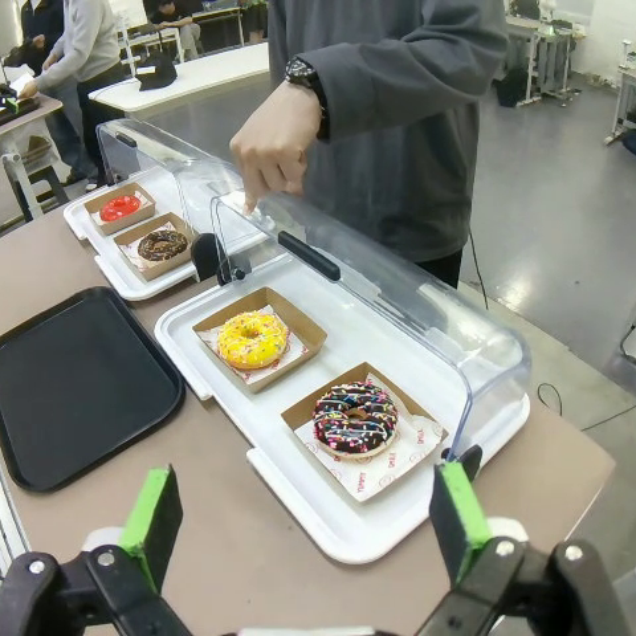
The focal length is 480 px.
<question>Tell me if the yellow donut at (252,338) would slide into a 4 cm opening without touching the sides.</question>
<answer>no</answer>
